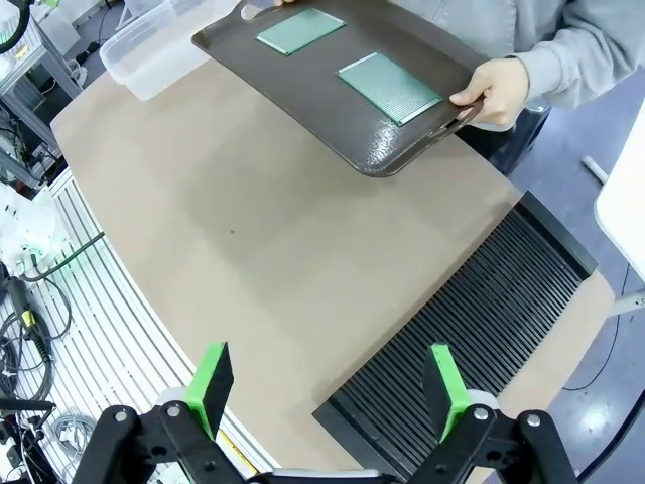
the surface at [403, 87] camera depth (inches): 16.6
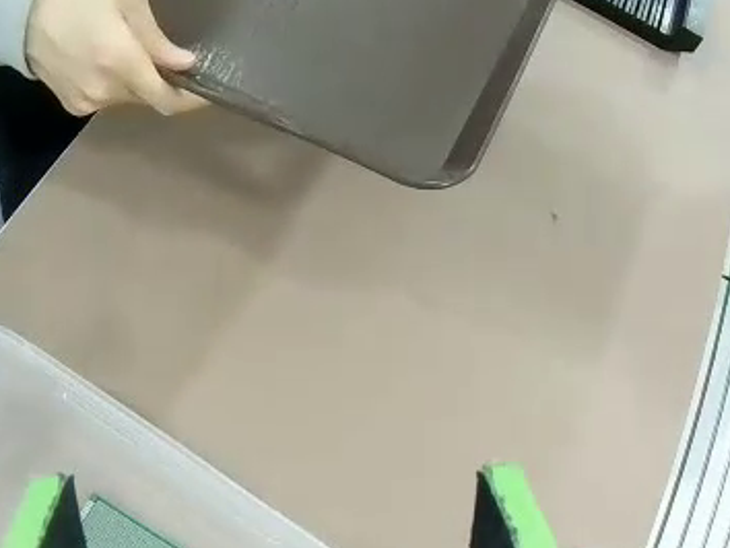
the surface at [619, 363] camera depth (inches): 24.6
